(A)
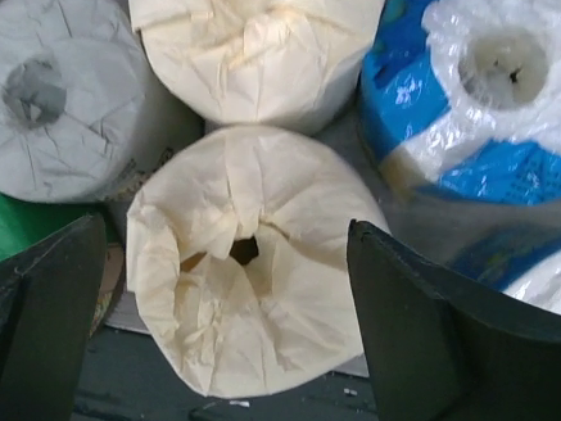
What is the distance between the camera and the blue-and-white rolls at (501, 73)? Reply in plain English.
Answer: It's 212 mm away.
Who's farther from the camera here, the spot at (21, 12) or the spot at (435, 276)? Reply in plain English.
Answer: It's the spot at (21, 12).
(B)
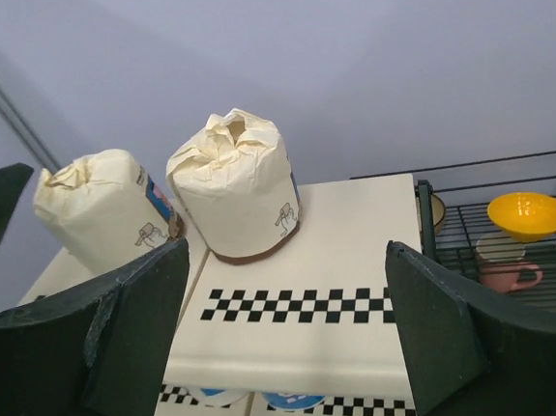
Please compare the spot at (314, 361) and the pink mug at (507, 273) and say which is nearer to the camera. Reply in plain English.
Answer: Going with the spot at (314, 361).
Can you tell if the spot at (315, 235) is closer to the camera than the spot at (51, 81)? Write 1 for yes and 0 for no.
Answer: 1
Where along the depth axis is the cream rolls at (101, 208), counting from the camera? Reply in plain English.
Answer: 366 mm.
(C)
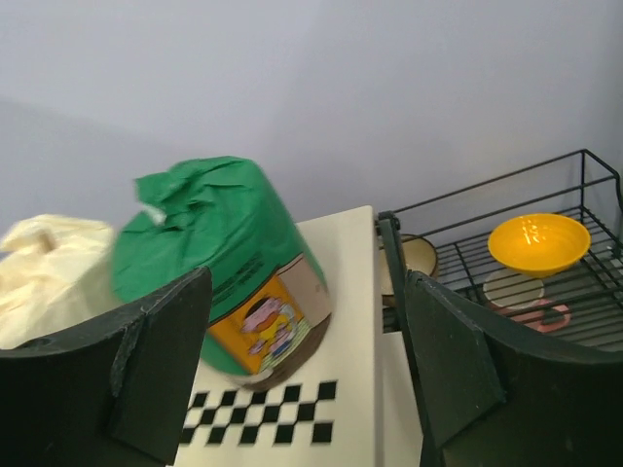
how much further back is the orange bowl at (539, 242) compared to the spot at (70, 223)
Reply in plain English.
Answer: My estimate is 315 mm.
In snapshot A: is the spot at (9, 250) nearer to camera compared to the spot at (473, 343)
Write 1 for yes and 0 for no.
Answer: 0
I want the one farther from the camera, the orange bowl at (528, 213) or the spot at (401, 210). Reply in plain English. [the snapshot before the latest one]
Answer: Looks like the orange bowl at (528, 213).
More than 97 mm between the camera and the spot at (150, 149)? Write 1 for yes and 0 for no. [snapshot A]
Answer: 1
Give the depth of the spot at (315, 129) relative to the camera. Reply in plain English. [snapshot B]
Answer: Roughly 749 mm.
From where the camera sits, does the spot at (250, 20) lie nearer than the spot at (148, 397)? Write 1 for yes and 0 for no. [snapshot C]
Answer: 0
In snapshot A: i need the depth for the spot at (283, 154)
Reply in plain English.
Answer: 203 mm, roughly.
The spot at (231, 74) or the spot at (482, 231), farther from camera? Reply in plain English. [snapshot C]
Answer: The spot at (482, 231).
